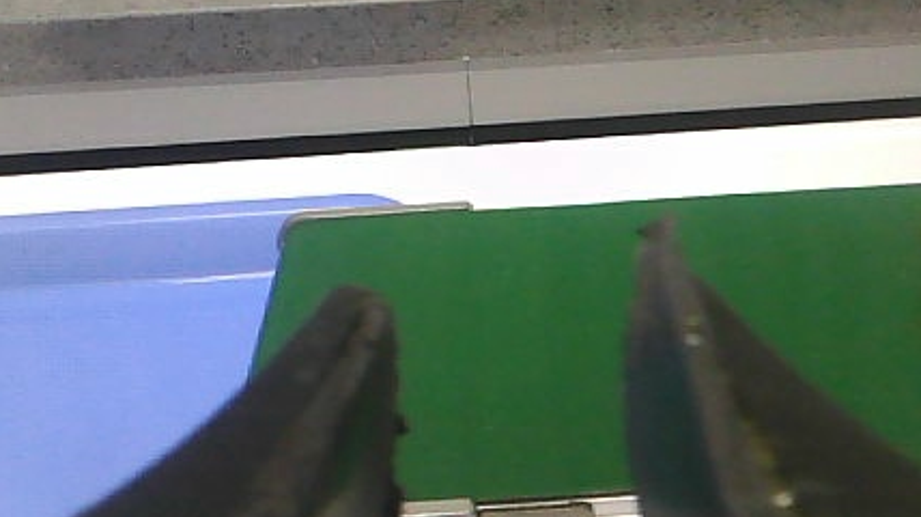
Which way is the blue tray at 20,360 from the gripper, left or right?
Left.
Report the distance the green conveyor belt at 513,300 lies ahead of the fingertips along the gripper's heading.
Around 0.239 m.
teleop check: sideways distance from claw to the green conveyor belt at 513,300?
Right: 0.004 m.
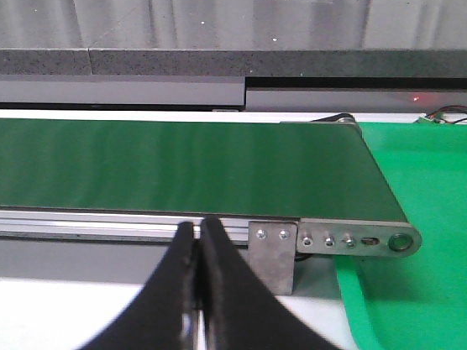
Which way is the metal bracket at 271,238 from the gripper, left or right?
Right.
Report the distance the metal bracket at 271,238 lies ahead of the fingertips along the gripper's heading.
Around 0.140 m.
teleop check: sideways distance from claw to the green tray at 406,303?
Right: 0.145 m.
